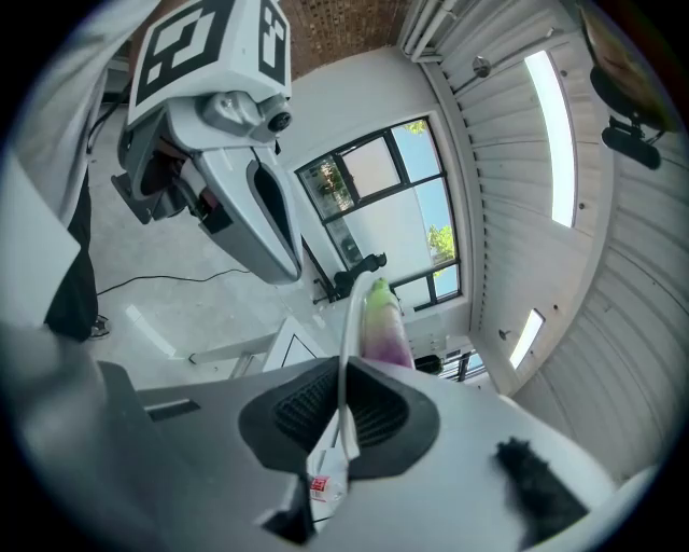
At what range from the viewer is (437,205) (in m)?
2.292

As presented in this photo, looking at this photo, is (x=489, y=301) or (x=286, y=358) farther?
(x=489, y=301)

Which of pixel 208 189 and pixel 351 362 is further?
pixel 351 362

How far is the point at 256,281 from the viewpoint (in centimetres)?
141.9

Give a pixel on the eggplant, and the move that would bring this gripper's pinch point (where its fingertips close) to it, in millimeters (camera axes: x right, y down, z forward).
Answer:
(382,322), offset (37, -13, 25)

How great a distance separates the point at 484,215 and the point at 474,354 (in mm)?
3758

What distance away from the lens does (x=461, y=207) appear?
2044 millimetres

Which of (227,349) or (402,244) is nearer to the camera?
(227,349)

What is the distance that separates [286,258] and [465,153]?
2670 mm

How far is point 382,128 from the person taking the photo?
1757 mm

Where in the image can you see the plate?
(348, 346)

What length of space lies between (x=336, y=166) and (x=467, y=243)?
94.26 inches

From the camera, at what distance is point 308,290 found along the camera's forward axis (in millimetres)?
2424

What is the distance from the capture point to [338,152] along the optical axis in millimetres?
1991

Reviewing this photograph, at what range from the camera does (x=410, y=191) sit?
2.222 metres

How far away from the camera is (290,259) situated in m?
0.113

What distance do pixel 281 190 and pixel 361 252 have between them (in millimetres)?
2622

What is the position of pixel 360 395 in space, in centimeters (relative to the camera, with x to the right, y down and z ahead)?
(0.8, 6.9, 8.2)

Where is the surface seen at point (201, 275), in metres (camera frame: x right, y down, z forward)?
(-0.970, 0.001, 0.877)
